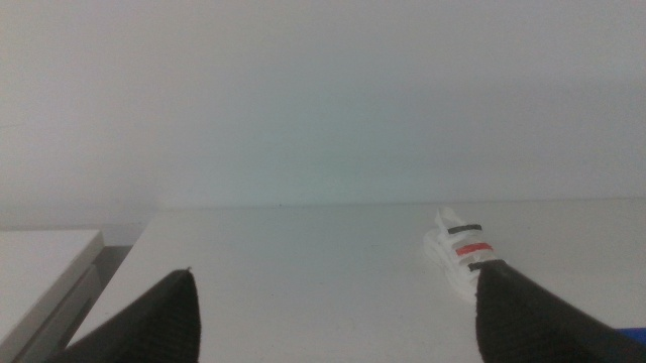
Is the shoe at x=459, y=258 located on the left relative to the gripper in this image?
No

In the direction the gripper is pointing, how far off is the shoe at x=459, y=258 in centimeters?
30.1 cm

